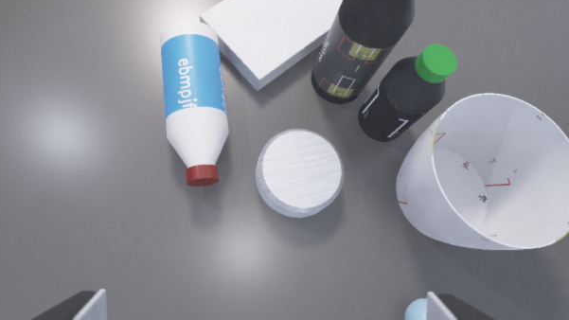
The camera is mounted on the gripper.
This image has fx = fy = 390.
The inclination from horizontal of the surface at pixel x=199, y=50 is 18°.
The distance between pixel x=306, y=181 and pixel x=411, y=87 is 126mm.
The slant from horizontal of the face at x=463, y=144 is 76°.
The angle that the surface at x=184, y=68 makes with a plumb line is 77°.
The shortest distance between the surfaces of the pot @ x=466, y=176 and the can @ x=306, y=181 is 57mm.
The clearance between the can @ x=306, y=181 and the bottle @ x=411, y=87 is 53mm.
